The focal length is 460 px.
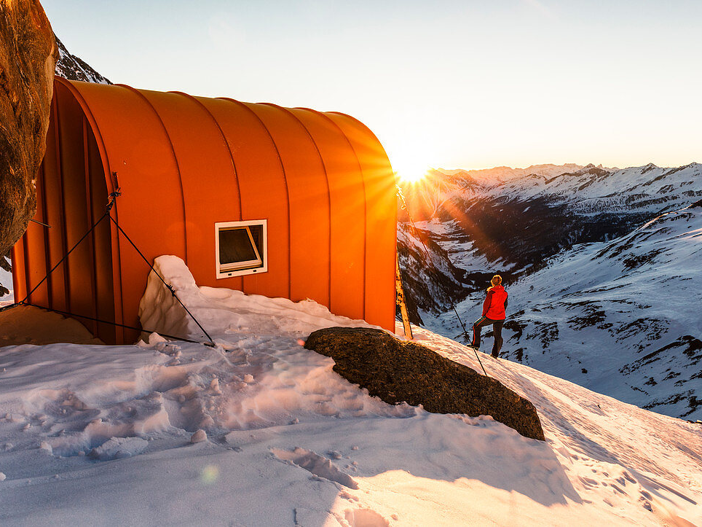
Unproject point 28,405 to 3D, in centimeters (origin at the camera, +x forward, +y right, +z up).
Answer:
(365, -254, -112)

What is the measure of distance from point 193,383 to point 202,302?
248cm

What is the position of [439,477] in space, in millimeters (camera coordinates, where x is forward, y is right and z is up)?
(3821, 736, -1779)

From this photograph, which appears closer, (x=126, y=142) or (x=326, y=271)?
(x=126, y=142)

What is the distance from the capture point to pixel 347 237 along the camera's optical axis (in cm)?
945

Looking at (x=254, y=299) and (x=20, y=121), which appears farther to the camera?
(x=254, y=299)

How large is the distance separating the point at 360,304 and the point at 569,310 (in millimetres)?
36257

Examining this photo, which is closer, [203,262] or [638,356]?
[203,262]

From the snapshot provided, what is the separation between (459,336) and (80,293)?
130ft

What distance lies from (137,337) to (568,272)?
229 feet

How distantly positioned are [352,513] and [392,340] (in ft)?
10.7

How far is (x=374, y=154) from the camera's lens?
33.8 feet

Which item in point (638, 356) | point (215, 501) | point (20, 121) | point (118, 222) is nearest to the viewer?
point (215, 501)

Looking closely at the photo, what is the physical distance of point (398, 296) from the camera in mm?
11371

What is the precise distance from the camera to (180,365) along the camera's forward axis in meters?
4.90

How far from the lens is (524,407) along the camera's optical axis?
5.70 meters

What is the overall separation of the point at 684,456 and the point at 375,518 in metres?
9.22

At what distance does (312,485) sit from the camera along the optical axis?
3.07 m

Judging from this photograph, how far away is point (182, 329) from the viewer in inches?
248

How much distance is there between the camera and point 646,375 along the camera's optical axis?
90.6 ft

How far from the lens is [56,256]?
797 cm

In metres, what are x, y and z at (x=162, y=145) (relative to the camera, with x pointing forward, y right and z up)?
(7.07, -2.89, 1.80)

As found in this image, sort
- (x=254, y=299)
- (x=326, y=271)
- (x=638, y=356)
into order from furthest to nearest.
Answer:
1. (x=638, y=356)
2. (x=326, y=271)
3. (x=254, y=299)
